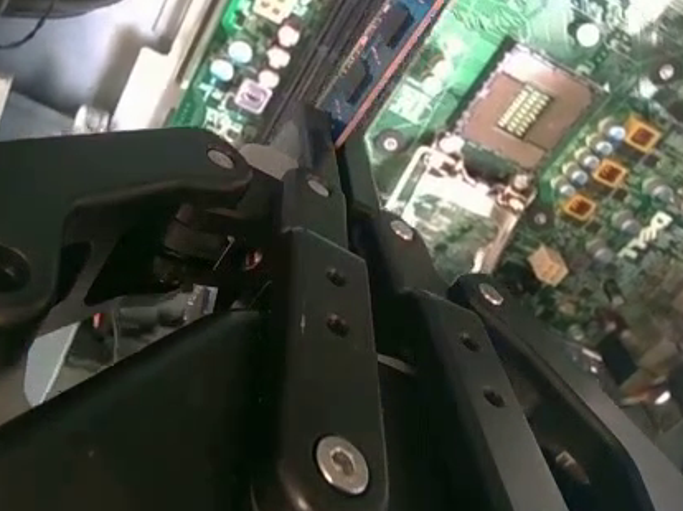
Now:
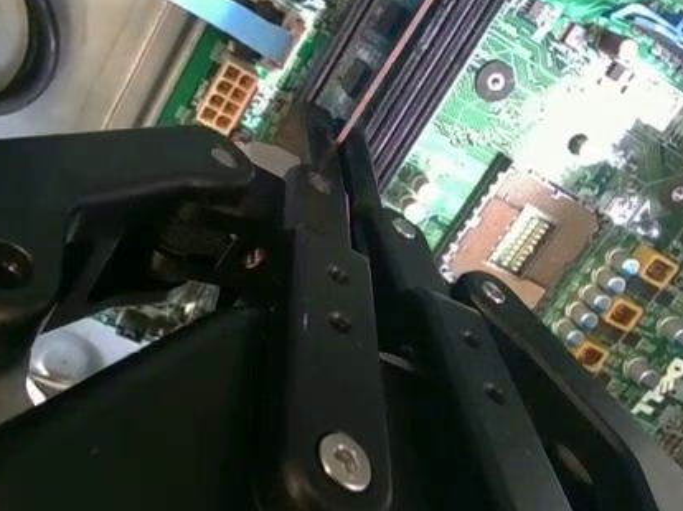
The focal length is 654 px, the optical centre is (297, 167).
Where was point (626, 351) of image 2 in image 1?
[614, 205]
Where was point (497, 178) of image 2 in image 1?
[504, 57]
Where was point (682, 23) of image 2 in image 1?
out of view
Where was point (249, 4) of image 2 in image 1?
out of view
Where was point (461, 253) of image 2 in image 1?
[472, 119]
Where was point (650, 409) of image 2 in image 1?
[634, 254]
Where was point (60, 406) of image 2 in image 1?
on the gripper
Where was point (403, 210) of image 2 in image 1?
[424, 82]
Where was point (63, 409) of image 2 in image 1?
on the gripper
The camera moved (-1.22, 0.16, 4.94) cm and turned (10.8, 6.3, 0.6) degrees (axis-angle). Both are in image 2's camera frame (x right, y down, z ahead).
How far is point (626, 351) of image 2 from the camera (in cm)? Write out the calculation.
In image 1: (614, 205)
Lens distortion: small
Without the rotation = (614, 205) rotated by (-10.8, -6.3, -0.6) degrees = (538, 324)
Shift in x = 538 - 626 = -88 px
Pixels from centre = 538 - 297 = 241 px
Depth = (focal length × move right - pixels from centre × move ahead) / shift = (654 × (-1.22) - 241 × 4.94) / (-88) = (-797.88 - 1190.54) / (-88) = -1988.42 / (-88) = 22.6 cm
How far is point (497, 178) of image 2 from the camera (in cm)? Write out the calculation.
In image 1: (504, 57)
Lens distortion: small
Without the rotation = (504, 57) rotated by (-10.8, -6.3, -0.6) degrees = (424, 181)
Shift in x = 424 - 497 = -73 px
Pixels from centre = 424 - 297 = 127 px
Depth = (focal length × move right - pixels from centre × move ahead) / shift = (654 × (-1.22) - 127 × 4.94) / (-73) = (-797.88 - 627.38) / (-73) = -1425.26 / (-73) = 19.5 cm
